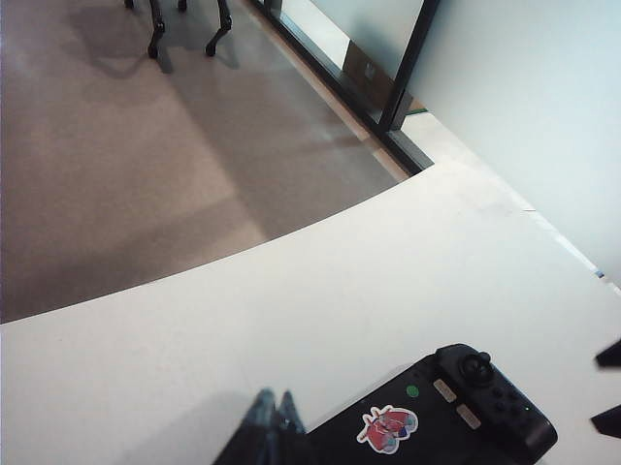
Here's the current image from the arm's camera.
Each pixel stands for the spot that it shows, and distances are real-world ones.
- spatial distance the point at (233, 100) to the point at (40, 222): 0.9 m.
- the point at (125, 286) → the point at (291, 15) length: 1.8 m.
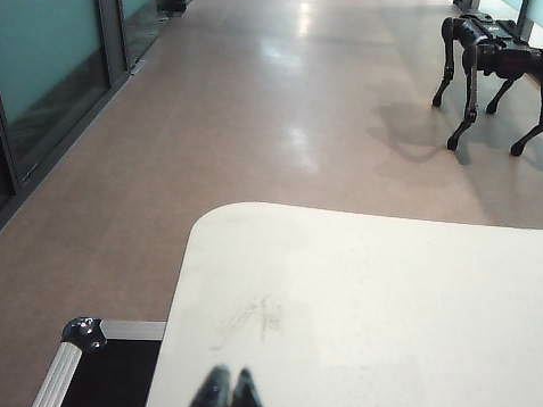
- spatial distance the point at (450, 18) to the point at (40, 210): 1.9 m.
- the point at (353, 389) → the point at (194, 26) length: 3.6 m.
